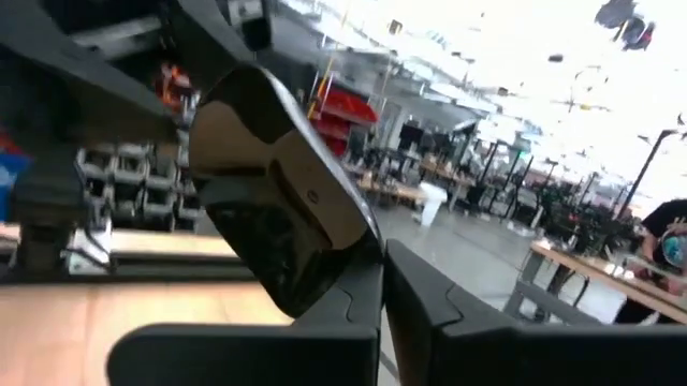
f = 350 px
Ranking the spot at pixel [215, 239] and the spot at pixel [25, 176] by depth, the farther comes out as the spot at pixel [215, 239].
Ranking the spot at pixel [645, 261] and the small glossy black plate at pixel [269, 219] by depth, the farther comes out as the spot at pixel [645, 261].
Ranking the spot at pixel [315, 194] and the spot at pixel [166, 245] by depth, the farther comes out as the spot at pixel [166, 245].
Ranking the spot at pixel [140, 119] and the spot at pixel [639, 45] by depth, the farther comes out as the spot at pixel [639, 45].
